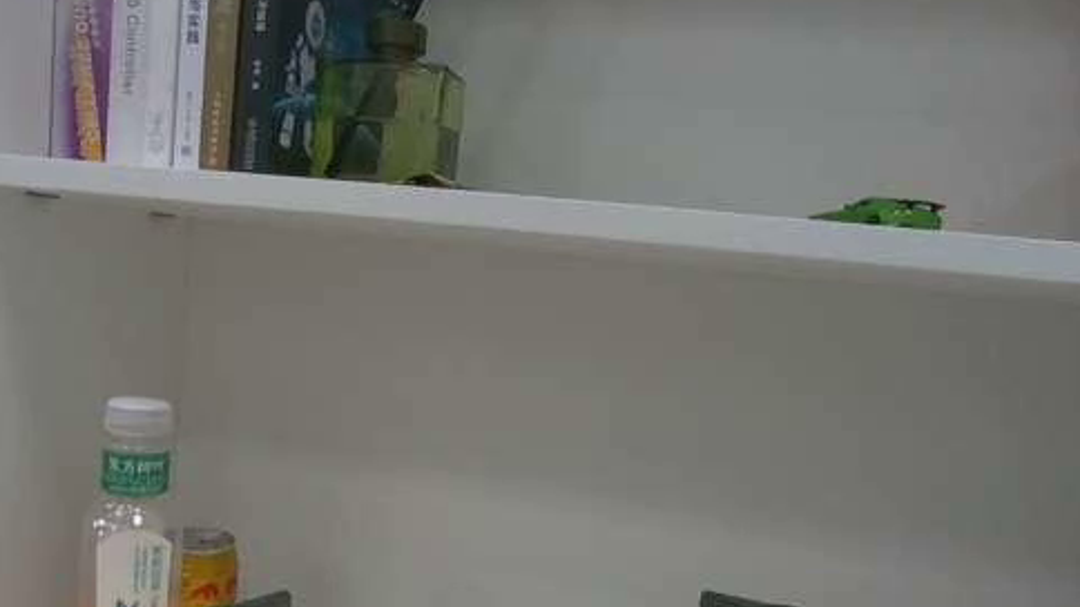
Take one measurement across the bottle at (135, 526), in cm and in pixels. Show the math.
Real size ≈ 4.9 cm
Edge pixels: (85, 525), (167, 528)
Apparent size = √((167 − 85)² + (528 − 525)²) = 82 px
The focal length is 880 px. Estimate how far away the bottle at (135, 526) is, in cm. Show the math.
Depth = focal length × real size ÷ apparent size = 880 × 4.9 ÷ 82 = 52.6 cm
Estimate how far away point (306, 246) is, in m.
0.728
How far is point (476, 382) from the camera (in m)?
0.705
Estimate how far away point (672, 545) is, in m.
0.681
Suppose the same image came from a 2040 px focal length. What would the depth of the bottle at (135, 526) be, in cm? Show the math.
Depth = focal length × real size ÷ apparent size = 2040 × 4.9 ÷ 82 = 121.9 cm
